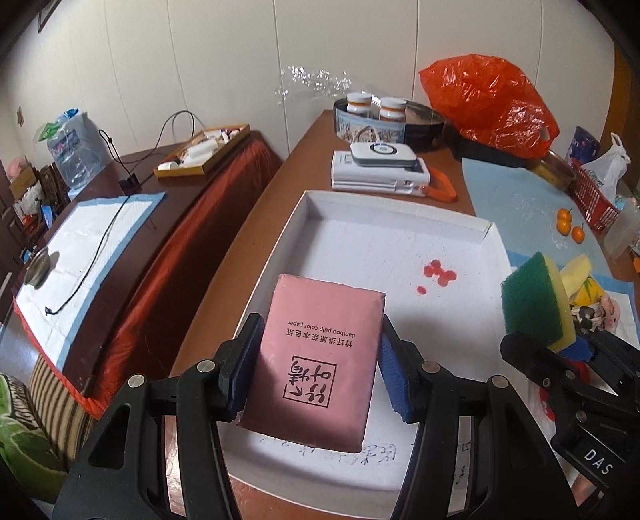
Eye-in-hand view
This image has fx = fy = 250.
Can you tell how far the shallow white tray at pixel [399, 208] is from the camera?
28.6 centimetres.
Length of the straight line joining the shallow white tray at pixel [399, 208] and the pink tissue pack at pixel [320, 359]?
24.3 centimetres.
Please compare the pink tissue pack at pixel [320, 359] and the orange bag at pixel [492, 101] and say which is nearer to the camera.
The pink tissue pack.
